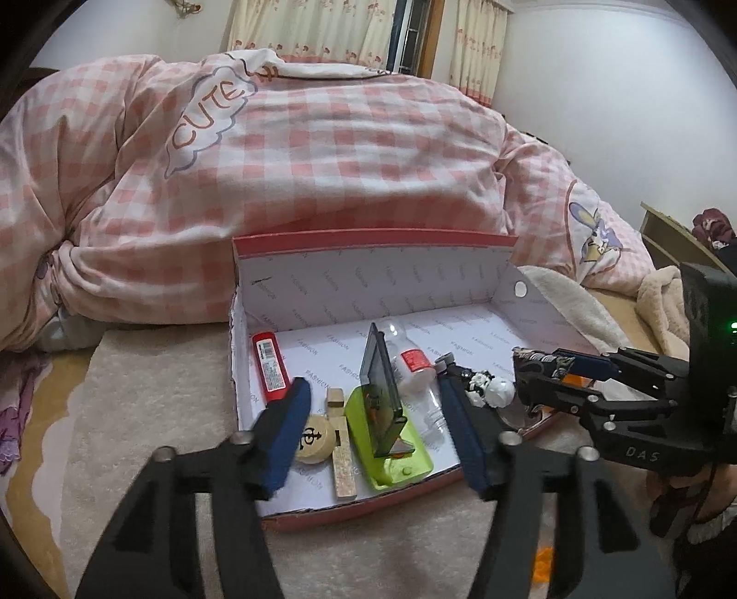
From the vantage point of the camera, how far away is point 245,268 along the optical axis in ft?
0.622

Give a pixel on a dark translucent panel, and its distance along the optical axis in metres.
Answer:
[383,392], 0.137 metres

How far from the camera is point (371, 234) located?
0.213 metres

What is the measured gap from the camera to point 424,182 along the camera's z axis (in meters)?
0.232

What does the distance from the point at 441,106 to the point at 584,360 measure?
280mm

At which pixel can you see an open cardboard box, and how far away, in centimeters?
(369, 272), 23.7 centimeters

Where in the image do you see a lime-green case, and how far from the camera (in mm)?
(407, 471), 140 mm

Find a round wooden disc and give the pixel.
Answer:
[313,440]

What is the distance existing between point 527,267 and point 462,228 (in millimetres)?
155

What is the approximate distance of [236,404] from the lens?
123mm

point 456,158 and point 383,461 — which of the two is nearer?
point 383,461

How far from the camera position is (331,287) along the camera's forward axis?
0.760ft

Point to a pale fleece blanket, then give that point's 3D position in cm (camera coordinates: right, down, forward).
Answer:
(152, 406), at (-16.8, 7.4, 15.5)

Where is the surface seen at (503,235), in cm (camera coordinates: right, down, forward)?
(13.2, -7.6, 26.2)

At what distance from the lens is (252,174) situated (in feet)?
0.590

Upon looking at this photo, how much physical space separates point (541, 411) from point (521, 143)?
469 mm

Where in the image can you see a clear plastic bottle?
(417, 378)

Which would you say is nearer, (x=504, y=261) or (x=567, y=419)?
(x=567, y=419)

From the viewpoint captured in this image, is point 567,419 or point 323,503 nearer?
point 323,503

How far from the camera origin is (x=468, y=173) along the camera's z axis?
255 mm

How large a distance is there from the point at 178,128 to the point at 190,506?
26.3cm

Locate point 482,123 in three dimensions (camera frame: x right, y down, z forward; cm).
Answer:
(13.4, -22.9, 27.5)

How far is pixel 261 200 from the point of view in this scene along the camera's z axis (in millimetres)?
183
